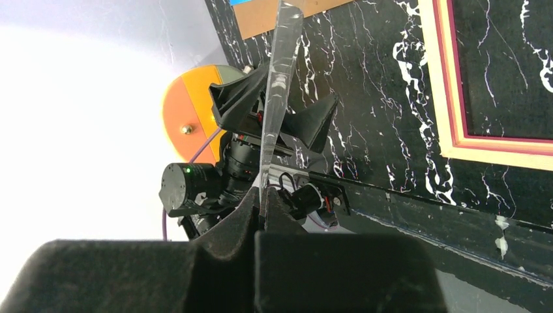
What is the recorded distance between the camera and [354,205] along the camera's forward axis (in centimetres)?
56.8

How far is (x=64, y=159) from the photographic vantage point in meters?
0.694

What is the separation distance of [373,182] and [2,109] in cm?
81.7

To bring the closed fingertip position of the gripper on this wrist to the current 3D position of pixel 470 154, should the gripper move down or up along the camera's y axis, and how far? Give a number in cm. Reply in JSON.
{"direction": "up", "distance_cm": 2.3}

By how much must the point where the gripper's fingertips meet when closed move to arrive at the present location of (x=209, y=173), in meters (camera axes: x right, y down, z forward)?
(-0.078, 0.000, 0.210)

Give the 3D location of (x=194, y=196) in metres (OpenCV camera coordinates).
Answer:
(-0.100, 0.045, 0.344)

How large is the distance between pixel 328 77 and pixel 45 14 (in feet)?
2.244

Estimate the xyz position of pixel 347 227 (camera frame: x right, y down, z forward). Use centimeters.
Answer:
(15.4, 14.8, 61.7)

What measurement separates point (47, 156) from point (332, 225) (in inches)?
27.88

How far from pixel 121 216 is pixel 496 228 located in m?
0.809

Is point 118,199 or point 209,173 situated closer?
point 209,173

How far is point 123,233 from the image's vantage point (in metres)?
0.767

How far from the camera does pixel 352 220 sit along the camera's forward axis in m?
0.588

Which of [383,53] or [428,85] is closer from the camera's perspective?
[428,85]

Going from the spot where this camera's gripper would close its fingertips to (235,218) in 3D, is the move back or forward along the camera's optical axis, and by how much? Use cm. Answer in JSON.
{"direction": "back", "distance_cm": 5.2}

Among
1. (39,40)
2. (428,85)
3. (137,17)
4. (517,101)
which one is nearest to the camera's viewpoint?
(517,101)

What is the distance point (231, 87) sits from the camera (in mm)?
338

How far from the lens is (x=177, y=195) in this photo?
0.338m

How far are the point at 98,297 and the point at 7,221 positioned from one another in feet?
2.909

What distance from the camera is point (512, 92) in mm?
258

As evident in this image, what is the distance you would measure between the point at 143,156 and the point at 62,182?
0.197m

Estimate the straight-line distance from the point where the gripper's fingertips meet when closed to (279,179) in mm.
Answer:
634

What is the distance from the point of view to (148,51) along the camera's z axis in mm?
752

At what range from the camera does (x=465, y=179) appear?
335 millimetres

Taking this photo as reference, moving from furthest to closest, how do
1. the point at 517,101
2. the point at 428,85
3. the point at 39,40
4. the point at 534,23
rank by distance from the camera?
the point at 39,40, the point at 428,85, the point at 517,101, the point at 534,23

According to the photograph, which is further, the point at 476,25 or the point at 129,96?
the point at 129,96

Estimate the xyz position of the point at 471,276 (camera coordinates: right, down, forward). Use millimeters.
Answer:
(267, 161, 385)
